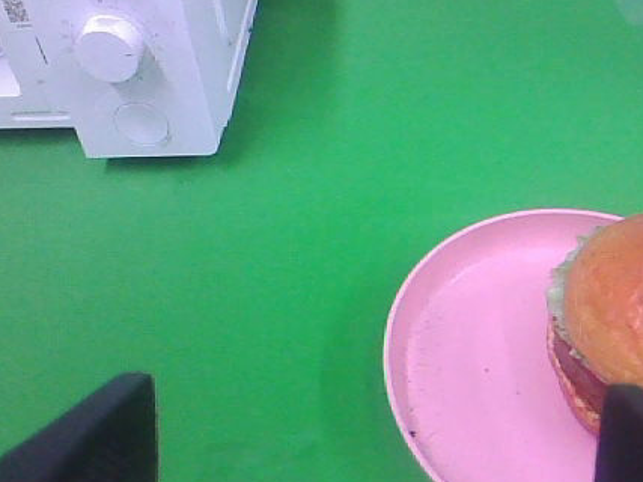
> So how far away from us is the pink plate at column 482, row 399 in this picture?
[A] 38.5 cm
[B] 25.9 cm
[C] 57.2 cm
A
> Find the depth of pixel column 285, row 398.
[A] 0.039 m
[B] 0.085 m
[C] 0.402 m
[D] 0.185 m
C
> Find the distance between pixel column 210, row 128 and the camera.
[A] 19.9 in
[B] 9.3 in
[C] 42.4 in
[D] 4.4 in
A
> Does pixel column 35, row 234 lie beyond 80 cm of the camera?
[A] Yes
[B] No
B
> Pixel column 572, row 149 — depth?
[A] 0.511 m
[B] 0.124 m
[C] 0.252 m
A
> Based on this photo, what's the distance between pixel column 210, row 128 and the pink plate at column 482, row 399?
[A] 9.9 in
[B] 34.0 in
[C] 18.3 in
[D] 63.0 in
A
